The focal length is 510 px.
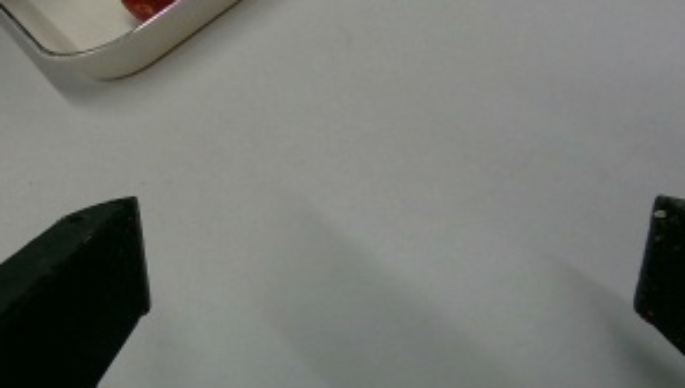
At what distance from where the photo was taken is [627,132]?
0.429ft

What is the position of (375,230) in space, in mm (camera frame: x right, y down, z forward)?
(8, 9, 131)

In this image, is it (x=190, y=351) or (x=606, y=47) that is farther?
(x=606, y=47)

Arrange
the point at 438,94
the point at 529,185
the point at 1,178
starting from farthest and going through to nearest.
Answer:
1. the point at 1,178
2. the point at 438,94
3. the point at 529,185

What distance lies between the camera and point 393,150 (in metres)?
0.144

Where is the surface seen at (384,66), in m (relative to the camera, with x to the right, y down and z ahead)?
(0.014, -0.042, 0.165)

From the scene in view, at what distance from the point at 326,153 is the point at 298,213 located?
21 millimetres

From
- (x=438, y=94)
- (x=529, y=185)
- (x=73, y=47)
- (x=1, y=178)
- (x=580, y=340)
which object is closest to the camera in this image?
(x=580, y=340)

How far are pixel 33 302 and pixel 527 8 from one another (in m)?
0.161

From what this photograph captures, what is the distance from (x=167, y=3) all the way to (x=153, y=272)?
0.111m

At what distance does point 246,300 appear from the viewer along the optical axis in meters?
0.128

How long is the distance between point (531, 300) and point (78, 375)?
0.291ft

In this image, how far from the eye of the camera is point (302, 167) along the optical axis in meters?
0.148

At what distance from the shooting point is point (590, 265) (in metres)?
0.114

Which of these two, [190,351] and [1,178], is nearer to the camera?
[190,351]

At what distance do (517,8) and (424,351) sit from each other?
0.387ft

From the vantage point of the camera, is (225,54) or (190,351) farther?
(225,54)

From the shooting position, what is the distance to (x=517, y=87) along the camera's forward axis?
0.147 metres

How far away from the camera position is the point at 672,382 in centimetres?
9.8

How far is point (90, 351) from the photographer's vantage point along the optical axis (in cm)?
7.3

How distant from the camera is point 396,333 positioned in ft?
0.378

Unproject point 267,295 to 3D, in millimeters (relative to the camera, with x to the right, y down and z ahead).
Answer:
(-19, 25, 128)

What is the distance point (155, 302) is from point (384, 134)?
0.255 ft
